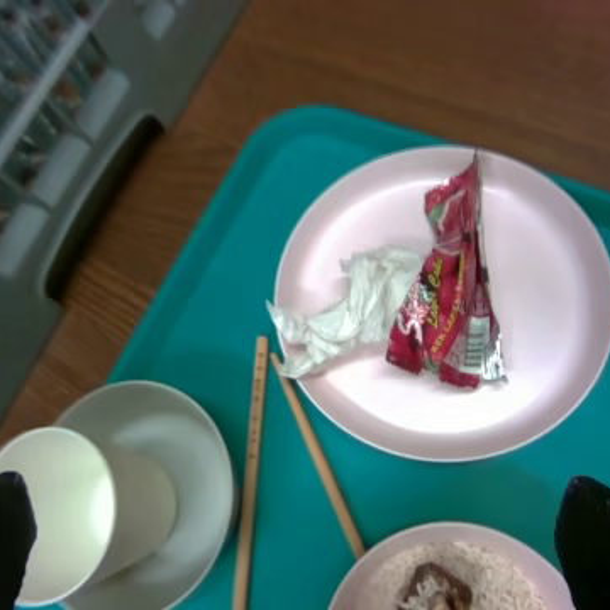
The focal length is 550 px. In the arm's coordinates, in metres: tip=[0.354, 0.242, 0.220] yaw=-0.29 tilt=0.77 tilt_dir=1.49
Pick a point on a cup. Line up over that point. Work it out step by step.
Cup: at (102, 493)
Going straight down, the gripper lands at: (371, 492)
Gap right in the image ≈ -0.114 m
Gap up in the image ≈ -0.002 m
Image right, in the arm's axes = (cos(yaw), sin(yaw)) = (cos(-0.29), sin(-0.29)) = (0.958, -0.286)
Image up, in the arm's axes = (-sin(yaw), cos(yaw)) = (0.286, 0.958)
Move = gap right · image right + gap up · image up = -0.114 · (0.958, -0.286) + (-0.002) · (0.286, 0.958) = (-0.110, 0.031) m
Target = tip + move = (0.354, 0.242) + (-0.110, 0.031) = (0.244, 0.273) m
Length of the move = √((-0.110)² + 0.031²) = 0.114 m
Lined up to begin with (within 0.02 m)? 0.114 ≥ 0.02, so no
